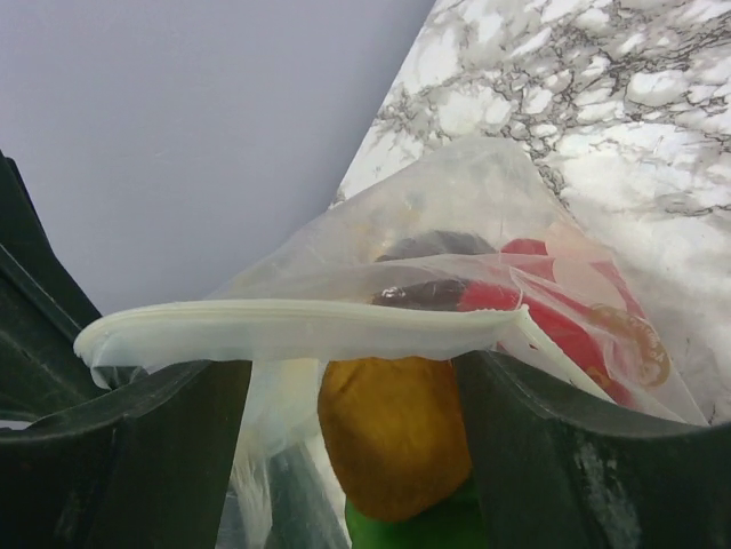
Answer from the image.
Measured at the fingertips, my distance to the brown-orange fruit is 30 millimetres.
